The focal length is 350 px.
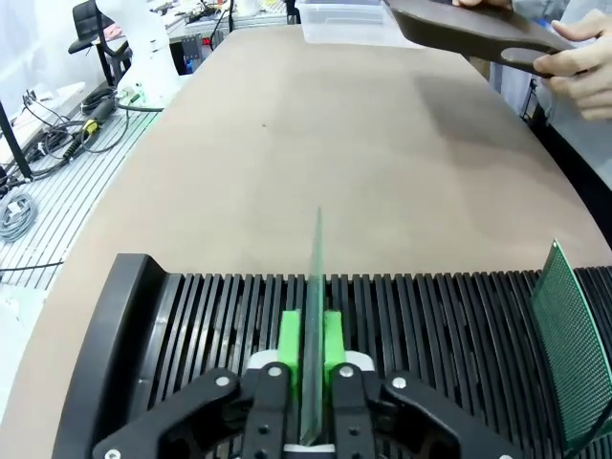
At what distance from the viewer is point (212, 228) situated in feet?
1.053

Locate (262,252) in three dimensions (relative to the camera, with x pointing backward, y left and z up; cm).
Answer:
(-29.8, 3.7, -1.3)

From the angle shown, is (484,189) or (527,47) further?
(484,189)

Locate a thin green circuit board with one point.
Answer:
(313, 316)

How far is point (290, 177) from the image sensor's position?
36.7 centimetres

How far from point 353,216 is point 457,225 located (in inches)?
4.04

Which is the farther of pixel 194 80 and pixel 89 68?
pixel 89 68

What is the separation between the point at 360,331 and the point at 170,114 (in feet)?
1.510

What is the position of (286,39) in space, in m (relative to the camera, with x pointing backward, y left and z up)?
(-0.748, 0.046, 0.490)

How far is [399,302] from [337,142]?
240 millimetres

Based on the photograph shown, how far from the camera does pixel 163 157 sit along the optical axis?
41.3 centimetres

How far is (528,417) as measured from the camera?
0.549 ft

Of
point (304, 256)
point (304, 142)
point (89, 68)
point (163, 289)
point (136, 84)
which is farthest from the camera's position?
point (89, 68)

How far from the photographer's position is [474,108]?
0.478 meters

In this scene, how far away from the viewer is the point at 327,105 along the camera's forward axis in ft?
1.572

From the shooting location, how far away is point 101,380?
173mm

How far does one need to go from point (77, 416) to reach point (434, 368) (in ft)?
0.740

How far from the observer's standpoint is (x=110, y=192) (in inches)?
14.58
